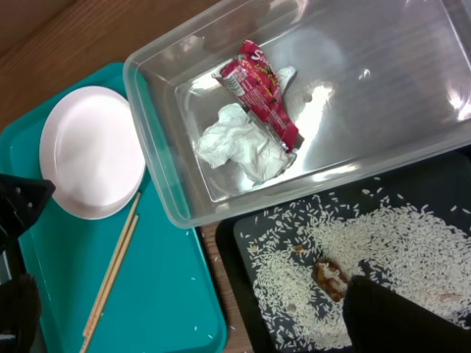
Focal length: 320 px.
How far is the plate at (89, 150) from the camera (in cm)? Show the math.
Actual size ≈ 18.8 cm
Edge pixels: (72, 91), (106, 216)
Size in pixels = √((106 − 72)² + (216 − 91)²) = 130 px
Depth = focal length × actual size / size in pixels = 320 × 18.8 / 130 = 46.3 cm
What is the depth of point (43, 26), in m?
0.501
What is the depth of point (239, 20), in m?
0.323
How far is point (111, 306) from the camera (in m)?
0.463
